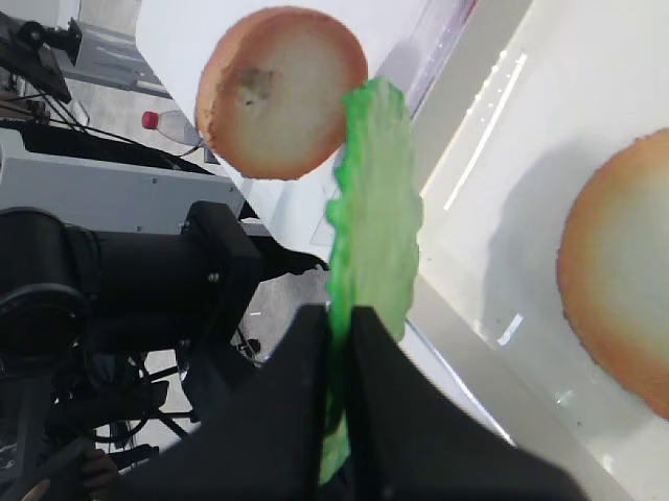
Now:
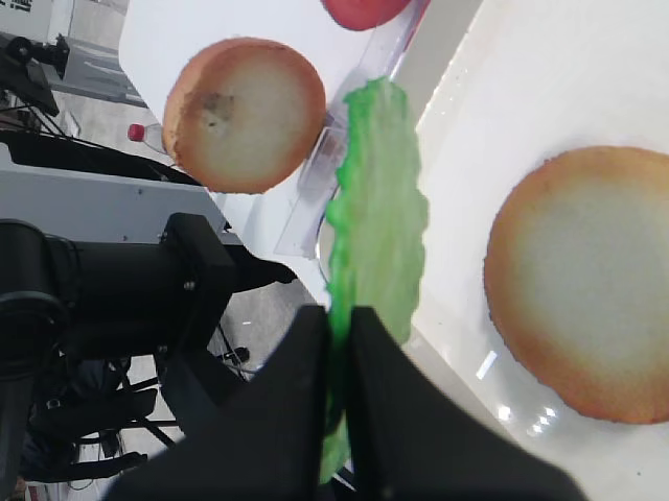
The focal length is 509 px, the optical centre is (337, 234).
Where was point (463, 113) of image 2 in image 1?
[528, 89]
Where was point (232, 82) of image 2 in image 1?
[272, 56]
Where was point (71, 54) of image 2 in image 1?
[83, 39]
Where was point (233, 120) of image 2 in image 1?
[271, 98]
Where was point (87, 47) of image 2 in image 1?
[99, 32]
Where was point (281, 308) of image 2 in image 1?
[291, 301]
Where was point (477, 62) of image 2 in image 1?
[545, 32]
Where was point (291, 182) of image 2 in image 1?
[325, 167]
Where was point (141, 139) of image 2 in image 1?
[155, 127]
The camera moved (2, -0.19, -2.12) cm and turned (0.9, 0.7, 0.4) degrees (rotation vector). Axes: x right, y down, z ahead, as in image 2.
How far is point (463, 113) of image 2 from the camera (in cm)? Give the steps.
In image 1: (528, 89)
Lens distortion: small
Without the rotation = (528, 89) rotated by (-0.9, -0.7, -0.4) degrees = (519, 97)
Disparity in x = 519 - 463 = 56 px
Pixels from centre = 519 - 337 = 182 px
Depth = (focal length * move right - pixels from centre * move ahead) / disparity = (509 * 2 - 182 * (-2.12)) / 56 = (1018 - (-385.84)) / 56 = 1403.84 / 56 = 25.1 cm
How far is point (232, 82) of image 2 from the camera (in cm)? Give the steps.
In image 1: (272, 56)
Lens distortion: small
Without the rotation = (272, 56) rotated by (-0.9, -0.7, -0.4) degrees = (265, 65)
Disparity in x = 265 - 232 = 33 px
Pixels from centre = 265 - 337 = -72 px
Depth = (focal length * move right - pixels from centre * move ahead) / disparity = (509 * 2 - (-72) * (-2.12)) / 33 = (1018 - 152.64) / 33 = 865.36 / 33 = 26.2 cm
